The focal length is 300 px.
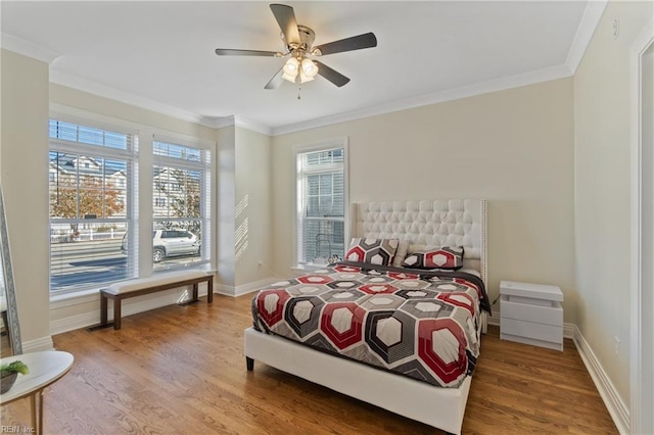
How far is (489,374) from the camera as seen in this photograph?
7.95 ft

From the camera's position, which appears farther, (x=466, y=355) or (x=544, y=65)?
(x=544, y=65)

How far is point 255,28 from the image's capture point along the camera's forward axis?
8.01 feet

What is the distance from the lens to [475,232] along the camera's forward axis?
3439mm

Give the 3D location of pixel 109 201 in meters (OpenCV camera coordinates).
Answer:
(-2.75, -0.20, 3.74)

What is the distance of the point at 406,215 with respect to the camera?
156 inches

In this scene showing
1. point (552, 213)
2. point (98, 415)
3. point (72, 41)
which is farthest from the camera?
point (552, 213)

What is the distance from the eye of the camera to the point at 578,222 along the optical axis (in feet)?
9.58

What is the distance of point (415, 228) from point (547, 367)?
6.27 ft

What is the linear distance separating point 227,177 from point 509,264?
13.7 feet

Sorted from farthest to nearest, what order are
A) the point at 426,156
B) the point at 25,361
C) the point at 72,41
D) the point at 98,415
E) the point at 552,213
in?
the point at 426,156
the point at 552,213
the point at 72,41
the point at 98,415
the point at 25,361

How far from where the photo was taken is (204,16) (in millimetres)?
2301

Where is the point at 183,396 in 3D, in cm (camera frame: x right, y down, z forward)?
(-104, 130, 215)

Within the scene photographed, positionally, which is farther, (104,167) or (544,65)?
(104,167)

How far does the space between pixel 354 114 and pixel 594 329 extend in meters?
3.69

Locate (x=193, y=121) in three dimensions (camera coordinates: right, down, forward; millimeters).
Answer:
(-2091, -1514, 4637)

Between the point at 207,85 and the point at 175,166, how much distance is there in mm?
1518

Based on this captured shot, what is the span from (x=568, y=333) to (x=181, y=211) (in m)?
5.14

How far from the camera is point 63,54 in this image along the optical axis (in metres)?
2.85

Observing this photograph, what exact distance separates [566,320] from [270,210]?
14.6 feet

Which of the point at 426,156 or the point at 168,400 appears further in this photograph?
the point at 426,156

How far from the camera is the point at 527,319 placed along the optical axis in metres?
2.94

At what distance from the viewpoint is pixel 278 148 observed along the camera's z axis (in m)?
5.39
